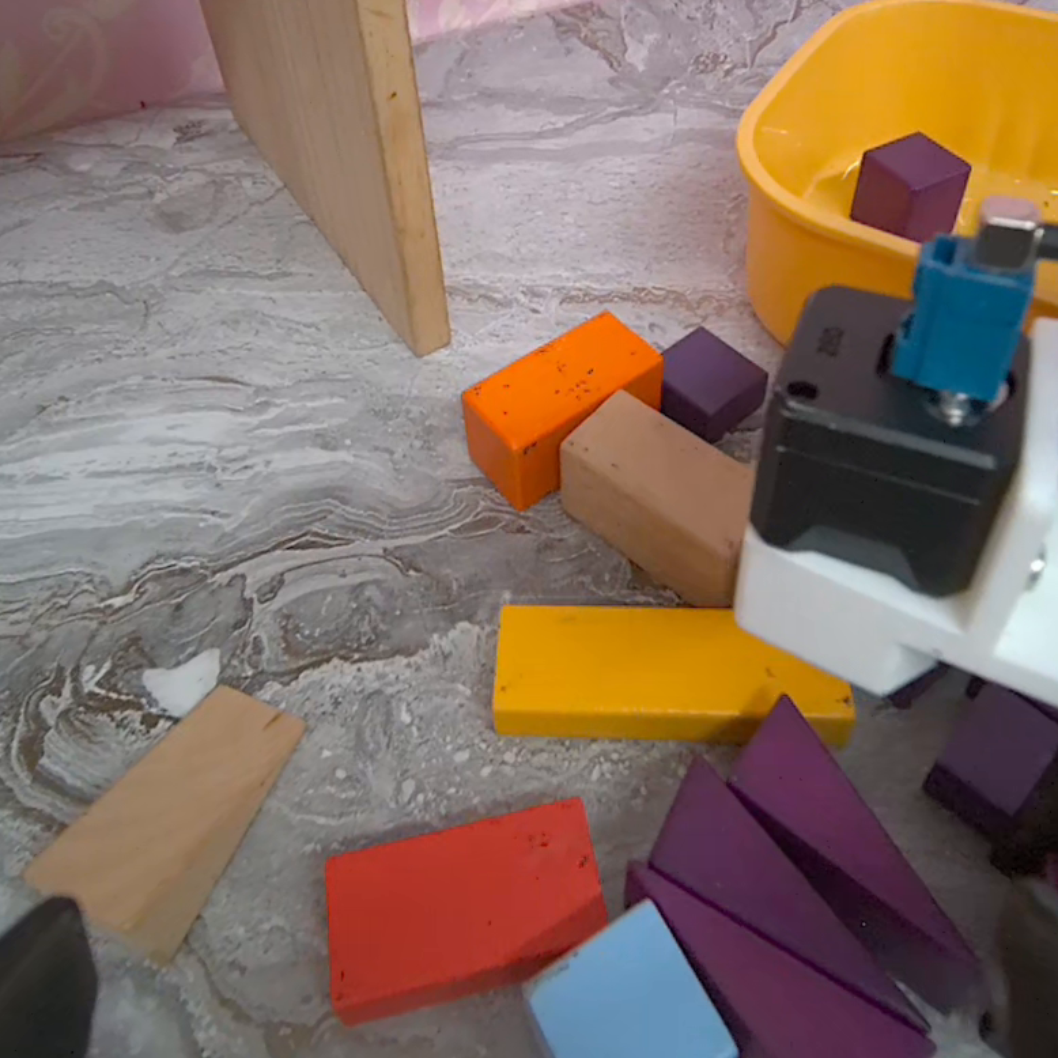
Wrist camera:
In a y-up frame laid over the photo, is the y component of the offset vector from the yellow block near x=604, y=673 toward the blue block near x=622, y=1013 negative or positive? negative
Suppose a person claims the brick near x=532, y=401 is closer to the lens than the blue block near x=622, y=1013. Is that person wrong or right? wrong
Scanning the photo from top to bottom, which of the yellow block near x=604, y=673 or the blue block near x=622, y=1013 would you reach last? the blue block
If you scatter-plot the objects' pixel coordinates on matplotlib's default y-up axes without inverting them, which of the red block near x=468, y=906 or the brick near x=532, y=401 is plotted higher? the red block
